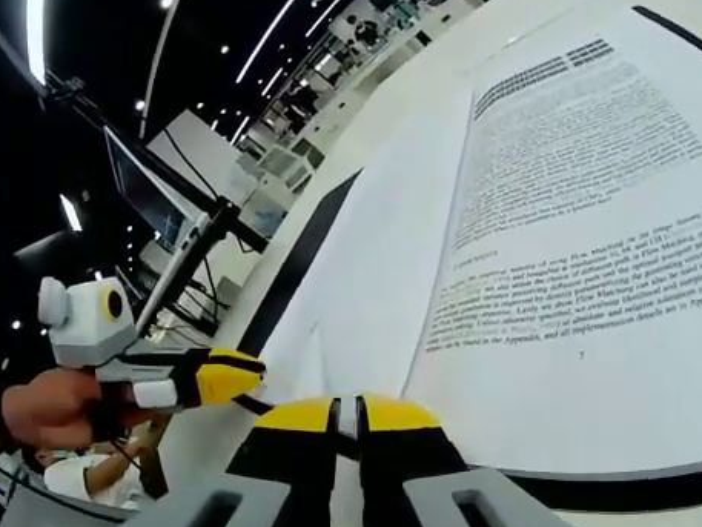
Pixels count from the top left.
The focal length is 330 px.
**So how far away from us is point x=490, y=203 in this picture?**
It's 5.9 inches away.

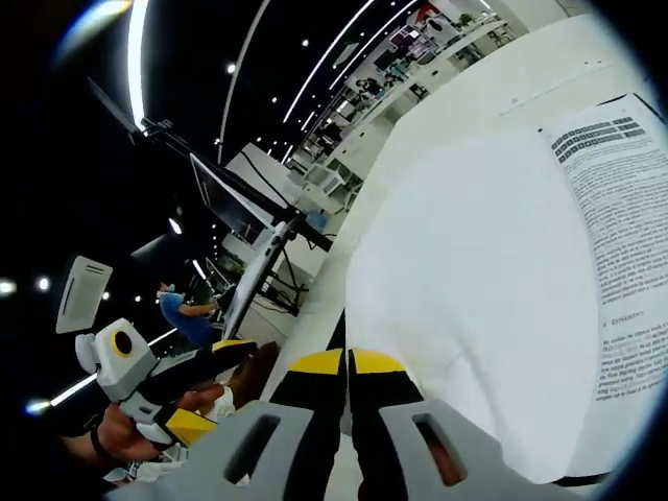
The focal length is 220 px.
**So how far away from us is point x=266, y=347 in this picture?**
It's 55.2 inches away.

